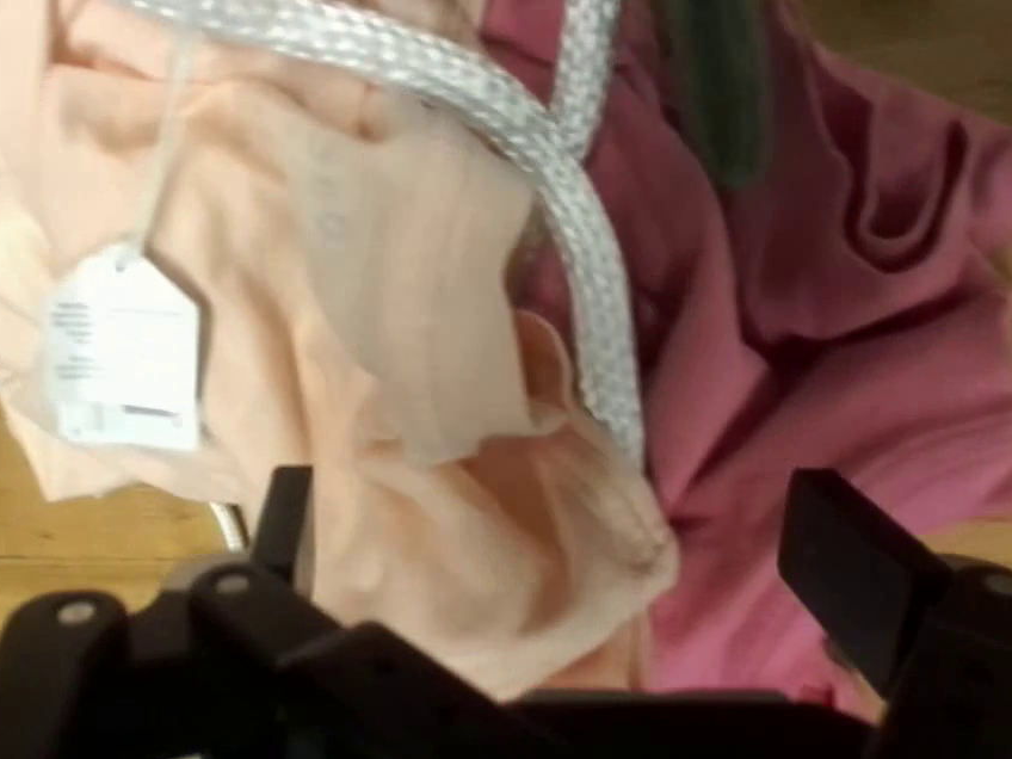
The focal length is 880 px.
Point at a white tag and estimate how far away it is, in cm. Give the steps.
Position in the image: (121, 320)
Opposite edges: (45, 347), (198, 347)
Span in pixels = 198 − 45 = 153 px
True span ≈ 3.7 cm
Distance from the camera = focal length × true span / span in pixels = 880 × 3.7 / 153 = 21.3 cm
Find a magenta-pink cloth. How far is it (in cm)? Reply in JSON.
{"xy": [826, 302], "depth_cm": 20.6}
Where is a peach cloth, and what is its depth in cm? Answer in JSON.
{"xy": [349, 213], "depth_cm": 18.5}
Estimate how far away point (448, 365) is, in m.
0.193
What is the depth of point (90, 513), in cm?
31.0
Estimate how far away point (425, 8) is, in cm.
19.5
